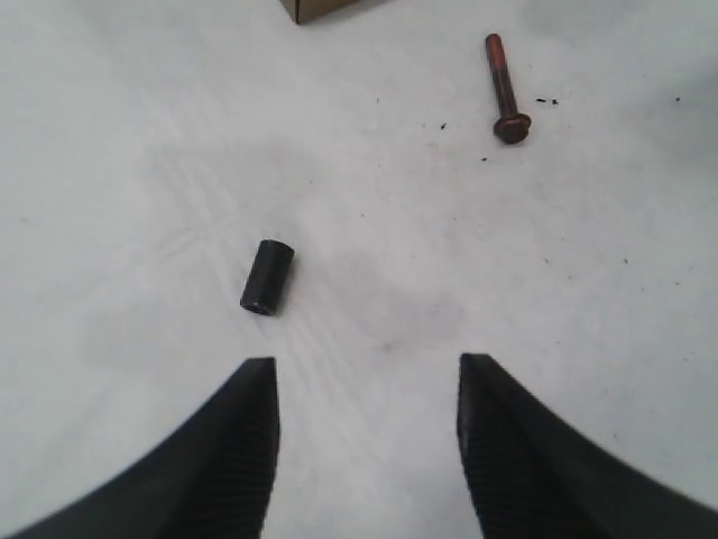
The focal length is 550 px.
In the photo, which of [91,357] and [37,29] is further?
[37,29]

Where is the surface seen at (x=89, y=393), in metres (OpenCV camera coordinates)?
(-0.120, 0.065, 0.248)

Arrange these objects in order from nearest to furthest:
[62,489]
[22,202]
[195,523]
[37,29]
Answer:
1. [195,523]
2. [62,489]
3. [22,202]
4. [37,29]

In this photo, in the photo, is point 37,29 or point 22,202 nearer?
point 22,202

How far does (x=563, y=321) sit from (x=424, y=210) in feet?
0.297

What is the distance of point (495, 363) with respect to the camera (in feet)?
0.361

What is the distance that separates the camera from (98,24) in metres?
0.311

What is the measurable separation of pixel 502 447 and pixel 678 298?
0.251 metres

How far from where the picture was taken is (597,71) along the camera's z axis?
33.9 cm

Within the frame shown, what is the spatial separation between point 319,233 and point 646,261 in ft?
0.577

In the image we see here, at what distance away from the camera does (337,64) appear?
32.0 centimetres

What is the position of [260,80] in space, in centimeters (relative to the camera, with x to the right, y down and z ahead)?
(-5.5, -9.3, 31.1)

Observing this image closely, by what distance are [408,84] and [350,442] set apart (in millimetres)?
198

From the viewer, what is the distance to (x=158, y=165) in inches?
11.31

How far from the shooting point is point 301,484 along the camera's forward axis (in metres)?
0.244

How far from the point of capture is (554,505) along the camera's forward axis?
0.219 ft

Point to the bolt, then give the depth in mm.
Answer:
(505,88), 316 mm

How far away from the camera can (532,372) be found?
272mm
